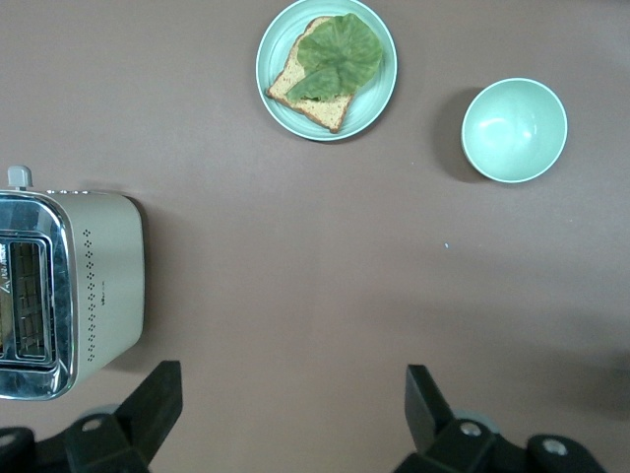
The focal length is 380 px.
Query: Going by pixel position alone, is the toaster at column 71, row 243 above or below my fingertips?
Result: above
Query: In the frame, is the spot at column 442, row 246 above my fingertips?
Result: yes
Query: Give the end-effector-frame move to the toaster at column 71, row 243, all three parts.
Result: 0.273 meters to the left; 0.035 meters up; 0.274 meters forward
